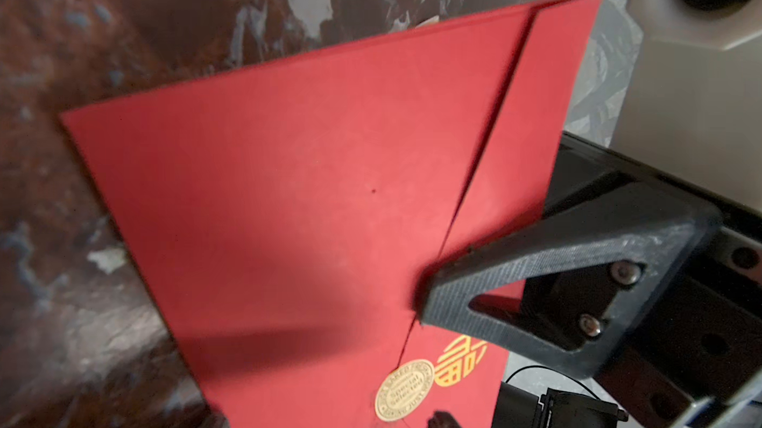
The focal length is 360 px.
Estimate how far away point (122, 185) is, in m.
0.064
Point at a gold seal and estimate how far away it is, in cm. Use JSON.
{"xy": [407, 386], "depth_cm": 12.6}
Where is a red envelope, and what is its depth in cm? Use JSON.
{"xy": [295, 180], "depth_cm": 7.7}
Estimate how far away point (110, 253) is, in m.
0.066
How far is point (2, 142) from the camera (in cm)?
5.1
